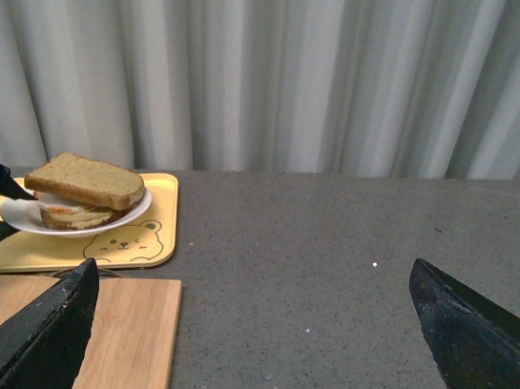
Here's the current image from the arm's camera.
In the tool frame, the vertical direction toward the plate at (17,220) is down.
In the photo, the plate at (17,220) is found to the left of the gripper.
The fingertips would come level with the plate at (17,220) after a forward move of 12.1 inches.
